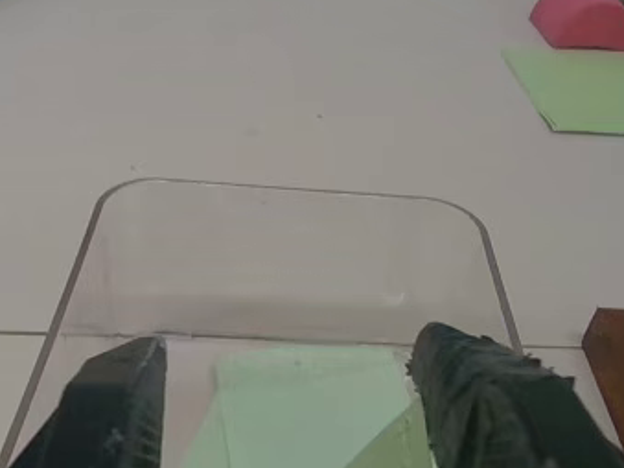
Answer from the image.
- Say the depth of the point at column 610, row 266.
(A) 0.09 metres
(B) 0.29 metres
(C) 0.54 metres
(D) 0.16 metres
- B
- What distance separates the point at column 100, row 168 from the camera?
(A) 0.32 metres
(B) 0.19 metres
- A
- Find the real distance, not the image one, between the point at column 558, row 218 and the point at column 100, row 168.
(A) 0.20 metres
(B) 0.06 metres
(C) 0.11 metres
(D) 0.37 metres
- A
